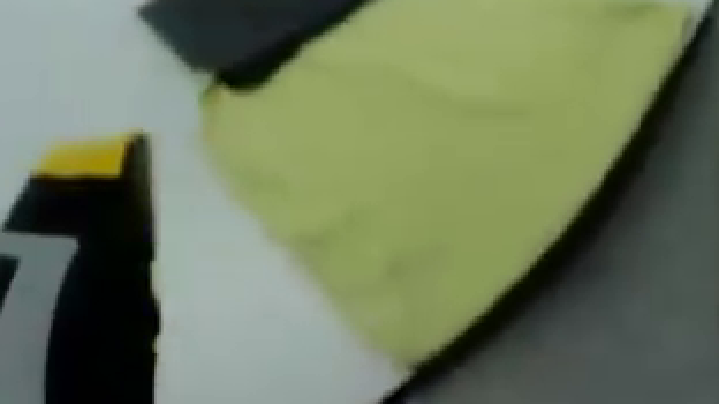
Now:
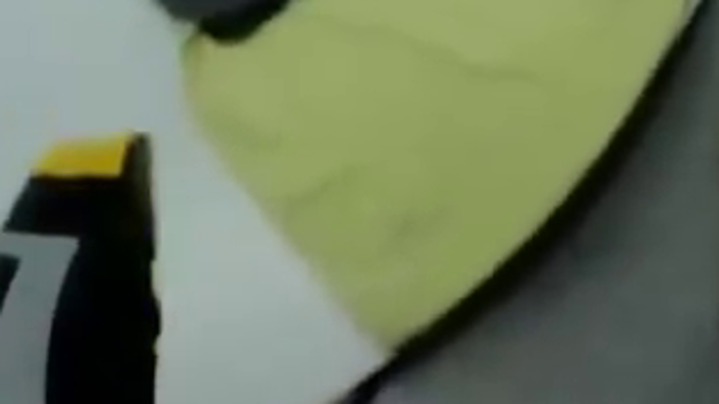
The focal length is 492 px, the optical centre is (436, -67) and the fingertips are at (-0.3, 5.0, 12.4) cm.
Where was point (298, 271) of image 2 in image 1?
[311, 303]
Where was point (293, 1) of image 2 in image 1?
[303, 48]
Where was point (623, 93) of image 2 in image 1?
[620, 126]
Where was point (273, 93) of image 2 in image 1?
[285, 140]
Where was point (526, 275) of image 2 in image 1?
[535, 299]
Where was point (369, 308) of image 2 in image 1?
[383, 334]
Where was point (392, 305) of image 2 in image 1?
[404, 332]
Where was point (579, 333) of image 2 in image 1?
[586, 350]
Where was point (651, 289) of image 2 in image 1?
[655, 305]
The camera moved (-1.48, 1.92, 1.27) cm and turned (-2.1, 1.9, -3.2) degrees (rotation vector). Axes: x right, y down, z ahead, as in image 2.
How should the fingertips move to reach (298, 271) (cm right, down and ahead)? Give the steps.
Match in image 1: (311, 303)
Lens distortion: too large to triangulate
Estimated depth ≈ 20.6 cm
Right of the camera ≈ -7.2 cm
Down from the camera ≈ 17.7 cm
From the fingertips = (right, down, depth) − fingertips = (-7.2, 17.7, 20.6) − (-0.3, 5.0, 12.4) = (-6.9, 12.7, 8.2) cm
Is that point where the fingertips would close? no
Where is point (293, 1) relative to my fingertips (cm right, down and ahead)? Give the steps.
Match in image 1: (303, 48)
Lens distortion: too large to triangulate
Estimated depth ≈ 36.6 cm
Right of the camera ≈ -11.0 cm
Down from the camera ≈ 5.2 cm
From the fingertips = (right, down, depth) − fingertips = (-11.0, 5.2, 36.6) − (-0.3, 5.0, 12.4) = (-10.7, 0.2, 24.2) cm
Is that point where the fingertips would close? no
